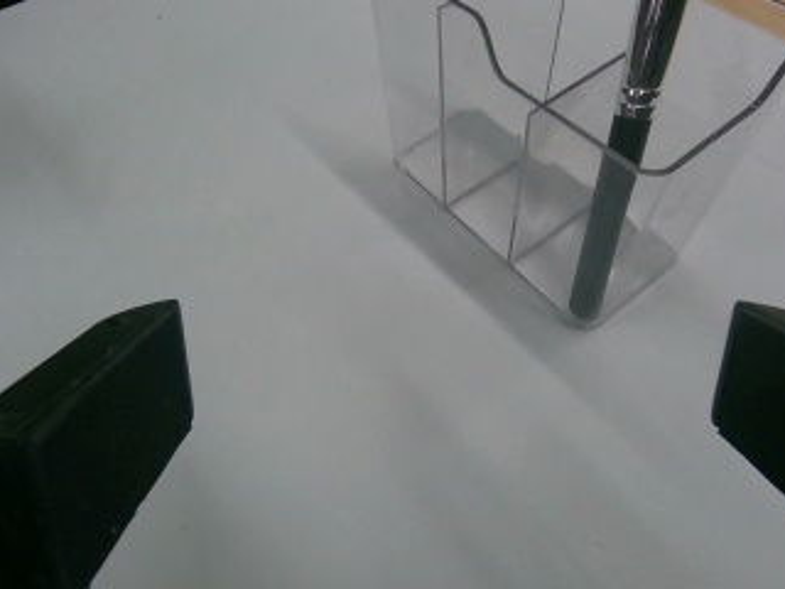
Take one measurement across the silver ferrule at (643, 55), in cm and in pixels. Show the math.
Actual span ≈ 1.2 cm
Endpoints: (628, 51), (668, 62)
Span in pixels = sqrt((668 - 628)^2 + (62 - 51)^2) = 41 px
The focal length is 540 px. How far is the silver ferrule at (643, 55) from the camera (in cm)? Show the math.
Distance = focal length * actual span / span in pixels = 540 * 1.2 / 41 = 15.8 cm
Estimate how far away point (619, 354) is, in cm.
20.0
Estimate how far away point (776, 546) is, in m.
0.163
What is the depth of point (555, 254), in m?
0.187
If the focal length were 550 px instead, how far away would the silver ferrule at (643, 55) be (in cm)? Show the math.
Distance = focal length * actual span / span in pixels = 550 * 1.2 / 41 = 16.1 cm
